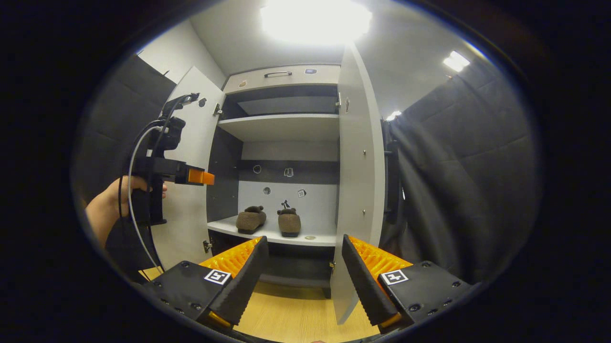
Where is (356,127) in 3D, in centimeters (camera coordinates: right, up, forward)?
(9.7, 10.4, 27.2)

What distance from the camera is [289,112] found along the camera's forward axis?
719 mm

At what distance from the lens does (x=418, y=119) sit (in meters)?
0.847

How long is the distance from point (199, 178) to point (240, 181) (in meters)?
0.506

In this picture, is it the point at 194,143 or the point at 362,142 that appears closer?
the point at 362,142

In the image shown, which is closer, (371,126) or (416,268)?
(416,268)

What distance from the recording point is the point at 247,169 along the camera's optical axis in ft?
2.408

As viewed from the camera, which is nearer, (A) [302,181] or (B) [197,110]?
(B) [197,110]

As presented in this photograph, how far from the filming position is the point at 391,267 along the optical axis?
0.253ft

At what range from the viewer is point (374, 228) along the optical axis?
0.174 metres

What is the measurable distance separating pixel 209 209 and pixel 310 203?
442mm

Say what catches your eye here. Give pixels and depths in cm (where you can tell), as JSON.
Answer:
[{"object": "shelf", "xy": [270, 235], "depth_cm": 48.3}, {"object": "handle", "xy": [278, 74], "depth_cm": 49.7}, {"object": "black curtain", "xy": [453, 181]}]

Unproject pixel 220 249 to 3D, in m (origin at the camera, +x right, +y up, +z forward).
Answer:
(-0.354, -0.354, 0.494)

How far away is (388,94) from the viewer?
4.381 feet

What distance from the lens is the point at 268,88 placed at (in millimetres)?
505

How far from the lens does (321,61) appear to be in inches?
19.25

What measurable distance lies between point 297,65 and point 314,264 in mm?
968

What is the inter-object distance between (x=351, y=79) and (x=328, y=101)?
355 mm
